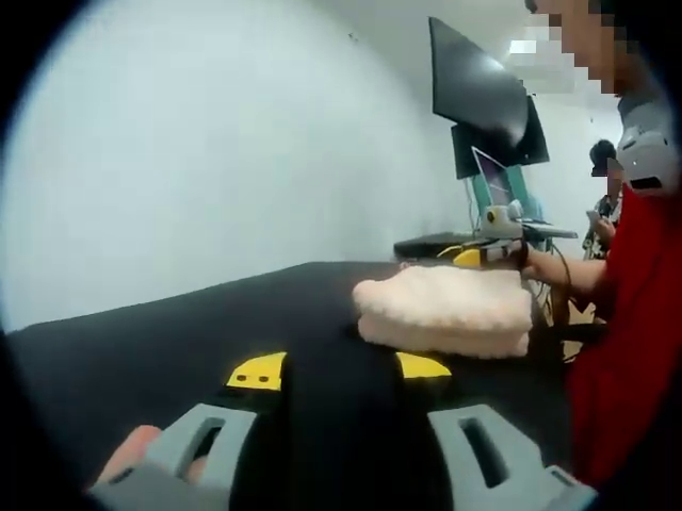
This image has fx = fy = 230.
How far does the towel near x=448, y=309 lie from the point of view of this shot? around 6.5 in
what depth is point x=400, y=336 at around 7.0 in
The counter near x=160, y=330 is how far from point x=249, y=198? around 19.2 in
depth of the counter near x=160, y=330 around 8.9 in
